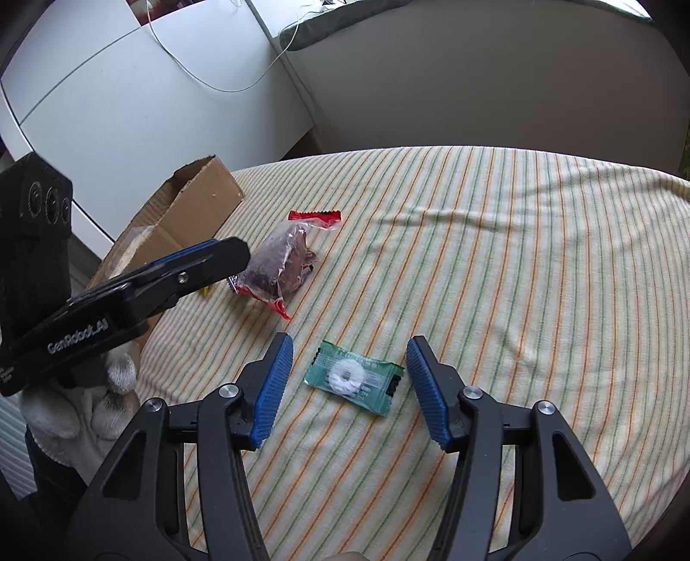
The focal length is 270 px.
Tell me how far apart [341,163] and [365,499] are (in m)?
0.26

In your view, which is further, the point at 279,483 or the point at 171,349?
the point at 171,349

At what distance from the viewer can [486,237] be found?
5.55 inches

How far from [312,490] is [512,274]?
5.90 inches

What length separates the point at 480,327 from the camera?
0.12 meters

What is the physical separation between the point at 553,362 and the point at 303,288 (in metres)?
0.15

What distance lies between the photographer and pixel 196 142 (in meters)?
0.45

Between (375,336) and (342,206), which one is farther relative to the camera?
(342,206)

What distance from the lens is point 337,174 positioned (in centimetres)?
23.5

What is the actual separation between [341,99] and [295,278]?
2.145ft

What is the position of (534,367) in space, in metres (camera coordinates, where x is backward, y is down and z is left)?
(-0.093, 0.043, -0.086)

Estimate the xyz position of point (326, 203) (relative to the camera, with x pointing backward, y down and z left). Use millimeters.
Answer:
(-217, -58, 17)

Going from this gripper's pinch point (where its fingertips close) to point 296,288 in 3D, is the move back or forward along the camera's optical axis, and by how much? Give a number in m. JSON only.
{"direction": "forward", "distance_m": 0.041}

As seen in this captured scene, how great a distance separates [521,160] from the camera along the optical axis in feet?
0.54

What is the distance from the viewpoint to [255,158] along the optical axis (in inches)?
23.34

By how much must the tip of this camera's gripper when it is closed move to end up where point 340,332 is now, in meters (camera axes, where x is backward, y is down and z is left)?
(-0.015, -0.003, 0.004)

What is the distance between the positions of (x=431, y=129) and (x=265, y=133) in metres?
0.42

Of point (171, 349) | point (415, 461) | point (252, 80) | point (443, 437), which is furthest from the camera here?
point (252, 80)

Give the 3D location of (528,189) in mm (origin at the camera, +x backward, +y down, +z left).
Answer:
(-147, -58, -126)

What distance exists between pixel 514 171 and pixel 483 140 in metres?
0.49

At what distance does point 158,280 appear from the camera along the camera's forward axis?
0.295 ft

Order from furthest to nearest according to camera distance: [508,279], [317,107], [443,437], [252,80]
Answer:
1. [317,107]
2. [252,80]
3. [508,279]
4. [443,437]

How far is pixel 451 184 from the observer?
176 mm

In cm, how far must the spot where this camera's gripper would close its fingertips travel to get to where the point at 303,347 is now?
3.2

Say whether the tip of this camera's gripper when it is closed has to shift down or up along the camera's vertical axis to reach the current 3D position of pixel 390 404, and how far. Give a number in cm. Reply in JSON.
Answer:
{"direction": "down", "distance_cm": 2.5}

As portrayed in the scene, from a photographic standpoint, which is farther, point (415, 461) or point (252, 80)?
point (252, 80)

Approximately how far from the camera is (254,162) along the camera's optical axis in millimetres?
593
